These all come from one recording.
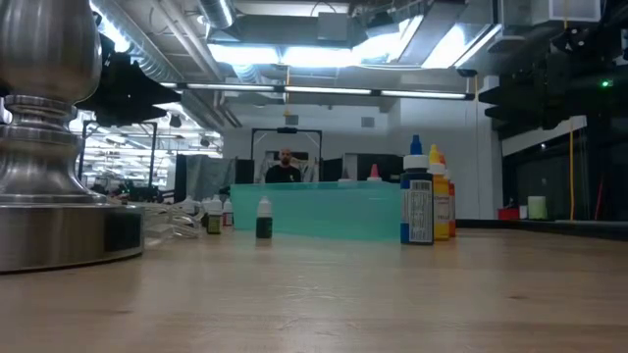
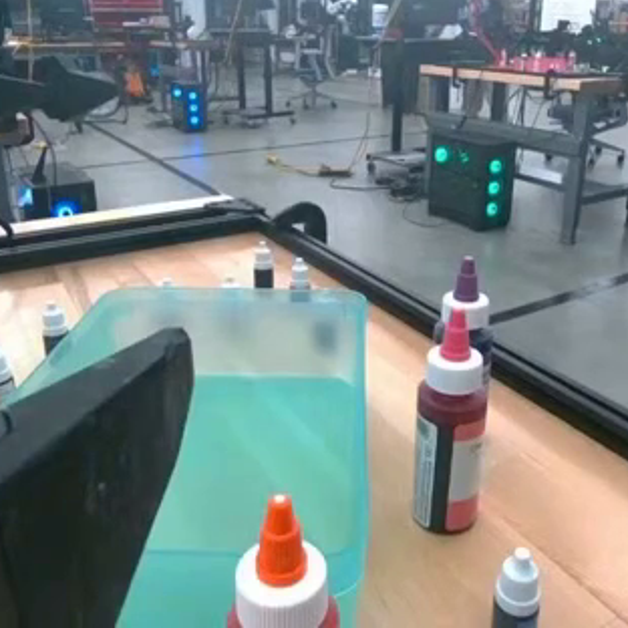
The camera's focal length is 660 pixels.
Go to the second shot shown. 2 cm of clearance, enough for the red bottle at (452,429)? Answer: No
